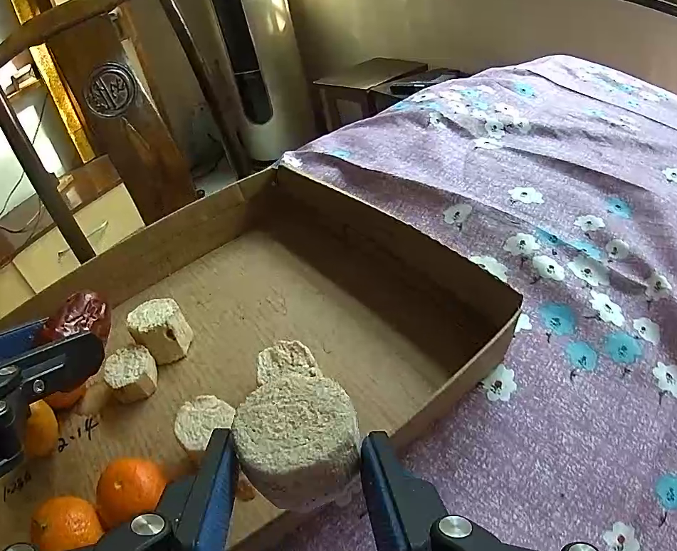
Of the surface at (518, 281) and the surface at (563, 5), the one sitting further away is the surface at (563, 5).
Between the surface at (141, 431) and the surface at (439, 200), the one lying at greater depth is the surface at (439, 200).
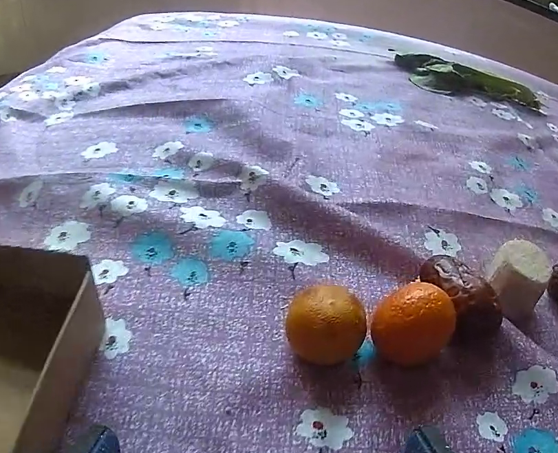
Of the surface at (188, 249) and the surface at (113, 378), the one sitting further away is the surface at (188, 249).
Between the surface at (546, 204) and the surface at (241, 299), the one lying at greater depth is the surface at (546, 204).
